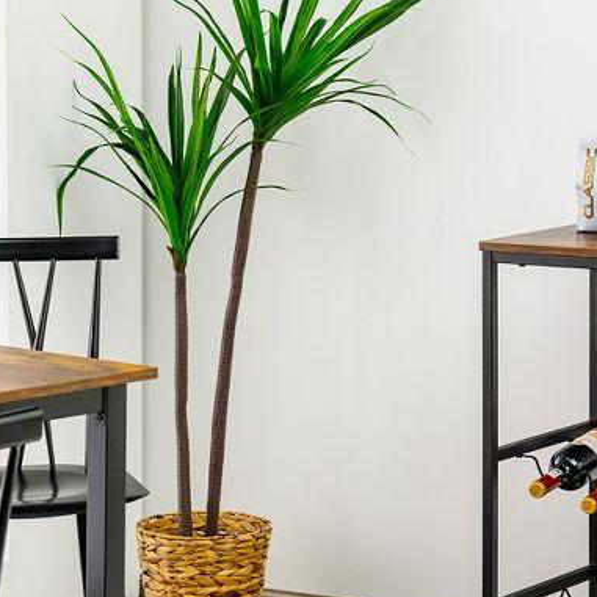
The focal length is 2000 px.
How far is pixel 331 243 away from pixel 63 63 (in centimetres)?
73

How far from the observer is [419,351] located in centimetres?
451

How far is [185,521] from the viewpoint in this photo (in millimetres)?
4405

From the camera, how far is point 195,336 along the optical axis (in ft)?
15.7

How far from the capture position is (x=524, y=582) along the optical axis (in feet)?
14.6

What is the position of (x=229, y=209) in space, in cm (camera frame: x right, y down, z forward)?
(-16, -21, 471)

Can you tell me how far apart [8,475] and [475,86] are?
201cm

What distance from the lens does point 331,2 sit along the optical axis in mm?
4512

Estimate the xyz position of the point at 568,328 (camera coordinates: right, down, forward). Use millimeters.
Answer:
(584, 65, 4324)

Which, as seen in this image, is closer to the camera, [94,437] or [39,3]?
[94,437]

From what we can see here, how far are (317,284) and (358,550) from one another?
24.5 inches

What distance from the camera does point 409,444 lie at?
4538 mm

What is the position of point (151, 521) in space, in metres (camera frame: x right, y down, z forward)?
(-0.33, 0.50, 4.55)

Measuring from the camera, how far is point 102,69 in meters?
4.66

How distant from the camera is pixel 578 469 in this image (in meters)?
3.93

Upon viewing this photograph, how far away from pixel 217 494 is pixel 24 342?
54 cm

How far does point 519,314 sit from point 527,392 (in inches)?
6.8

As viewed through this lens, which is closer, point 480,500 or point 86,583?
point 86,583

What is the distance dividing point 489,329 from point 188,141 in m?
0.81

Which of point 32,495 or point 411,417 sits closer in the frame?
point 32,495

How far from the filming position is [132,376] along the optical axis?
9.99 ft
